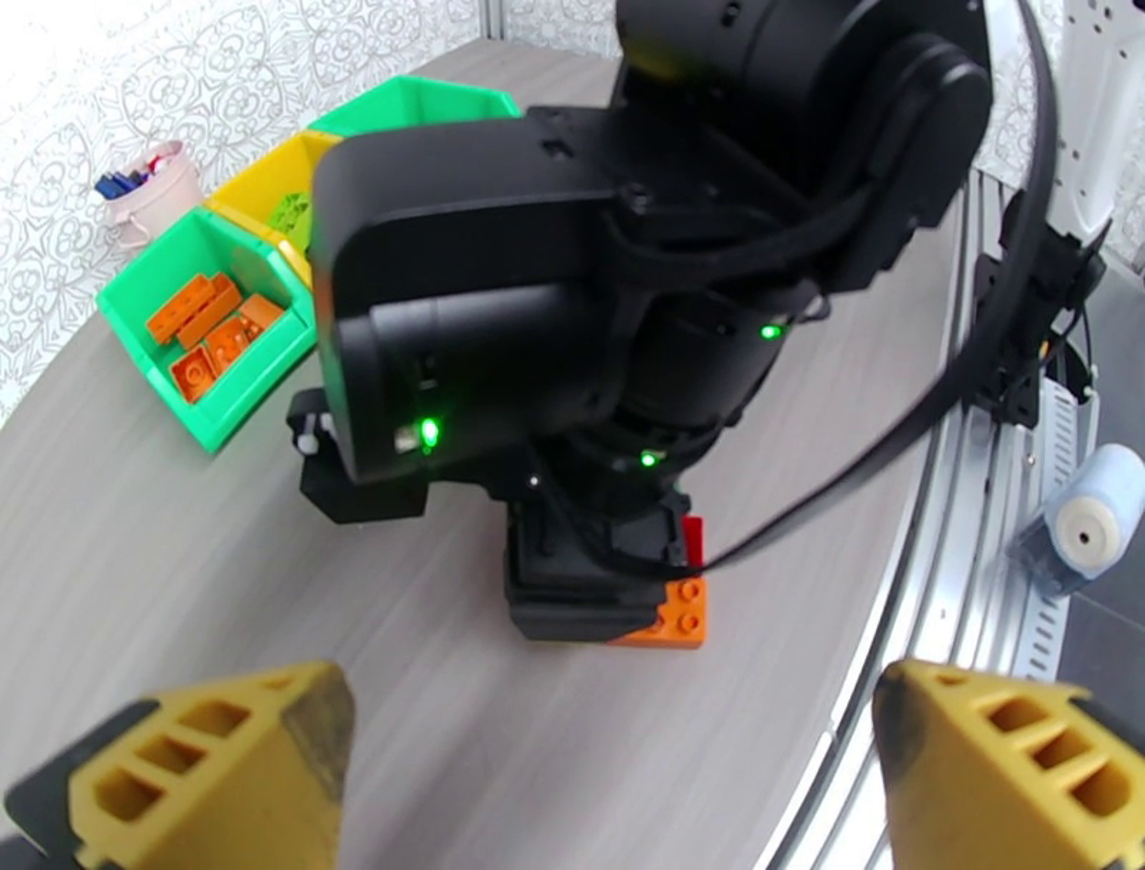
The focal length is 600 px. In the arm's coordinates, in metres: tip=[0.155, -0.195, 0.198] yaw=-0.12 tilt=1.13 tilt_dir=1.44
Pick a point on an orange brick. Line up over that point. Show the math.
Orange brick: pixel (228, 301)
Where the gripper would land: (597, 768)
Error right in the image ≈ -0.291 m
Error up in the image ≈ 0.295 m
Image right, in the arm's axes = (cos(yaw), sin(yaw)) = (cos(-0.12), sin(-0.12)) = (0.993, -0.120)
Image up, in the arm's axes = (-sin(yaw), cos(yaw)) = (0.120, 0.993)
Move = error right × image right + error up × image up = -0.291 × (0.993, -0.120) + 0.295 × (0.120, 0.993) = (-0.254, 0.328) m
New position = tip + move = (0.155, -0.195) + (-0.254, 0.328) = (-0.099, 0.133) m
Length of the move = √((-0.254)² + 0.328²) = 0.415 m
Lined up to begin with (within 0.02 m)? 0.415 ≥ 0.02, so no
